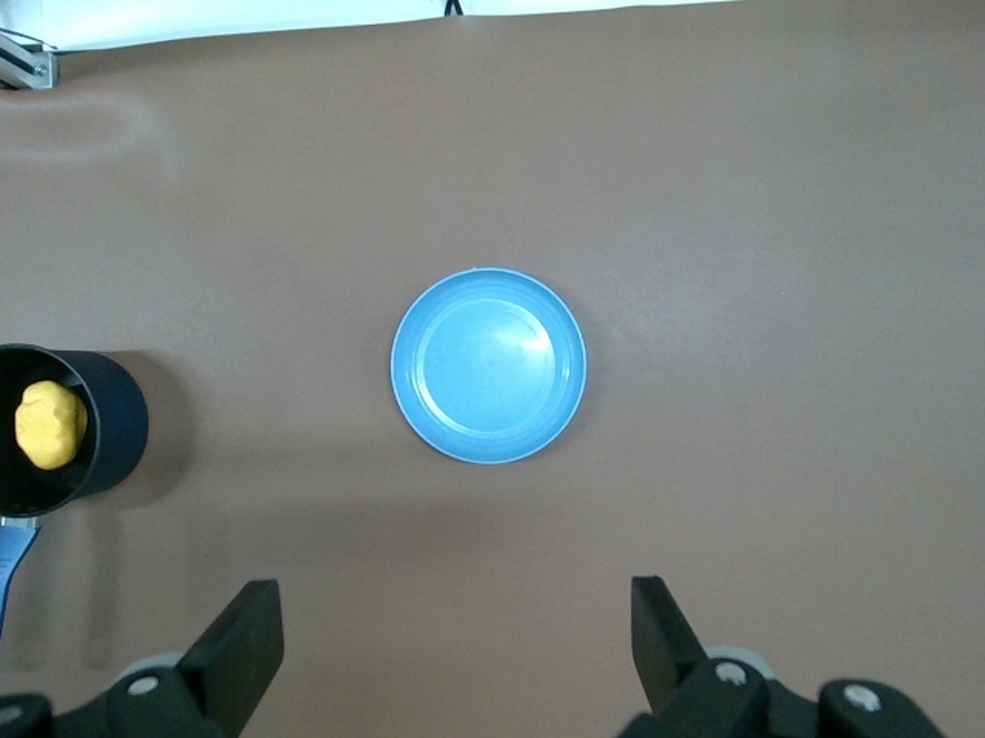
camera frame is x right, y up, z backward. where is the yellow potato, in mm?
[-453, -49, -602]

